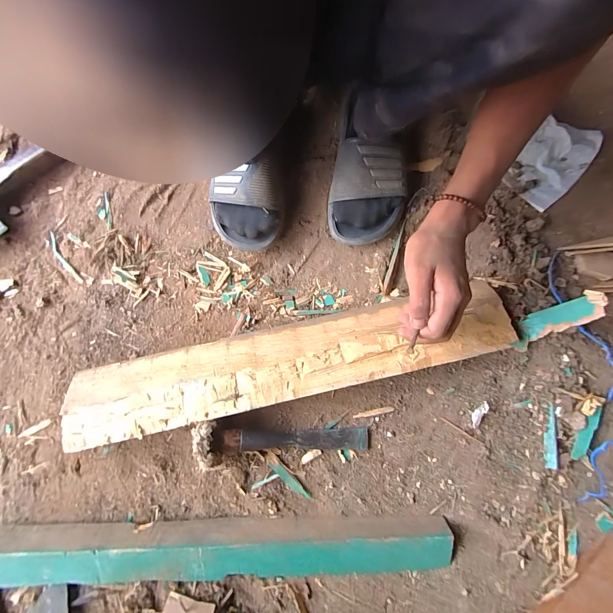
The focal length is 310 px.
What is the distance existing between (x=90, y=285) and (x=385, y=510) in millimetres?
505

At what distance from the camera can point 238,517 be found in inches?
15.25

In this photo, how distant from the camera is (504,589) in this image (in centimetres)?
36.1

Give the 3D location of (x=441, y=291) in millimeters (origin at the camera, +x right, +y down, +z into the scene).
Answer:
(127, -14, 293)

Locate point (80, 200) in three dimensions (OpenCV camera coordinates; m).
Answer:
(-0.352, -0.165, 0.487)

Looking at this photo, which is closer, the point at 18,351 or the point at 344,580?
the point at 344,580

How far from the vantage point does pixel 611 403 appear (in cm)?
39.9

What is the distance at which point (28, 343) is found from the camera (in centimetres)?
43.7

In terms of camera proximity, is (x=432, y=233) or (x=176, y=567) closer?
(x=432, y=233)

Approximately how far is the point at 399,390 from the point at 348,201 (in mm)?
269

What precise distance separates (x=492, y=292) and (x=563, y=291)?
123mm

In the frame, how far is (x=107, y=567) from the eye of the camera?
357 mm

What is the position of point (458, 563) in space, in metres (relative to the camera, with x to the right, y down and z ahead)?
(0.181, 0.305, 0.370)

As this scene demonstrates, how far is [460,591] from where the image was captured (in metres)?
0.364

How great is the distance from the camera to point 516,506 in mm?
377

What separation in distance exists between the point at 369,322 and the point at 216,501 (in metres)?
0.296

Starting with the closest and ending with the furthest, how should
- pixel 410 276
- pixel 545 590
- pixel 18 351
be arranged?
1. pixel 410 276
2. pixel 545 590
3. pixel 18 351

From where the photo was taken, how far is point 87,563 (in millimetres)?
355

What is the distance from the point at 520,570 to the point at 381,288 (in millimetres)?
370

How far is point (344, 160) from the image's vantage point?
43.6 cm

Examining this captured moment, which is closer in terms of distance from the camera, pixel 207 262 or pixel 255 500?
pixel 255 500

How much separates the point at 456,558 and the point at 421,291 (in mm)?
333

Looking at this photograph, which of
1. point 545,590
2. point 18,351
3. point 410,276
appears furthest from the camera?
point 18,351
